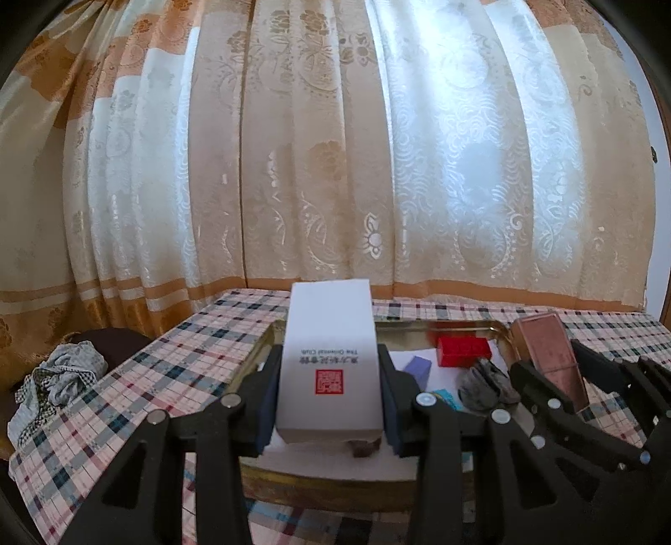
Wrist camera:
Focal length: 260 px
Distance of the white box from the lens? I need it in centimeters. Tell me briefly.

About 10 centimetres.

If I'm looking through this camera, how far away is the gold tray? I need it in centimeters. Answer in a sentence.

The depth is 11 centimetres.

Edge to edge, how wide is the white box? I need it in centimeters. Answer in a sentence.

It measures about 4 centimetres.

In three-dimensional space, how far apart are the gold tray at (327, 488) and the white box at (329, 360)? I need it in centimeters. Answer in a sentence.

The distance is about 8 centimetres.

